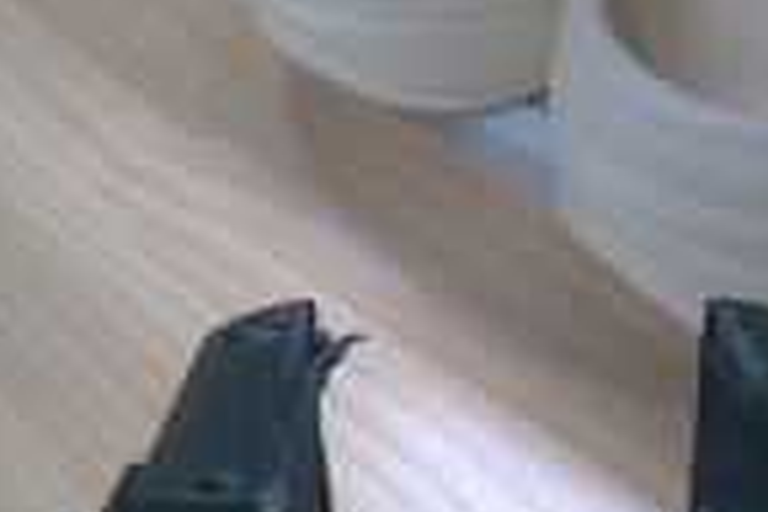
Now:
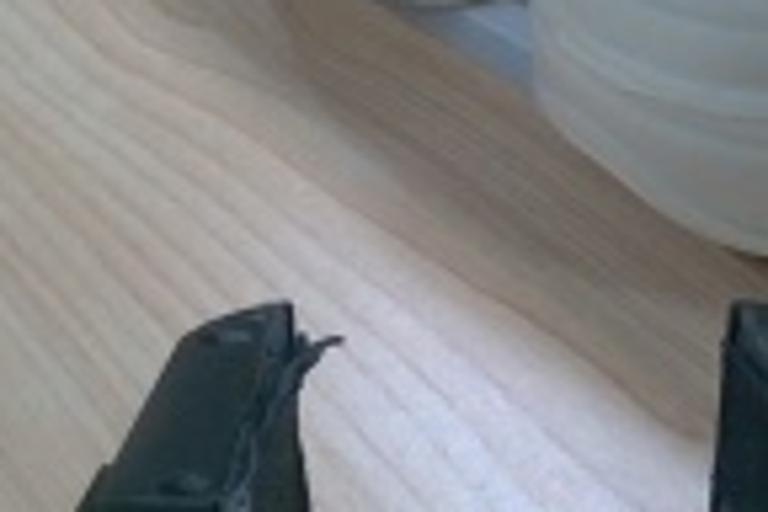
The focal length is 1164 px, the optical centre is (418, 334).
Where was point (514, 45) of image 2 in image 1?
[535, 152]
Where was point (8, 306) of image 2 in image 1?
[30, 438]
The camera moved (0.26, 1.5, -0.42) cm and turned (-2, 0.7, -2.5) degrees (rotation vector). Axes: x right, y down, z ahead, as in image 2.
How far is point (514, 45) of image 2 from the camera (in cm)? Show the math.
Match in image 1: (535, 152)
Lens distortion: small
With the camera's turn undone = (535, 152) rotated by (2, -0.7, 2.5) degrees = (530, 115)
Disparity in y = 115 - 45 = 70 px
Pixels from centre = 115 - 334 = -219 px
Depth = (focal length · move down - pixels from centre · move ahead) / disparity = (1164 · 1.5 - (-219) · (-0.42)) / 70 = (1746 - 91.98) / 70 = 1654.02 / 70 = 23.6 cm
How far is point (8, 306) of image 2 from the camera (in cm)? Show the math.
Match in image 1: (30, 438)
Lens distortion: small
With the camera's turn undone = (30, 438) rotated by (2, -0.7, 2.5) degrees = (12, 380)
Disparity in y = 380 - 306 = 74 px
Pixels from centre = 380 - 334 = 46 px
Depth = (focal length · move down - pixels from centre · move ahead) / disparity = (1164 · 1.5 - 46 · (-0.42)) / 74 = (1746 - (-19.32)) / 74 = 1765.32 / 74 = 23.9 cm
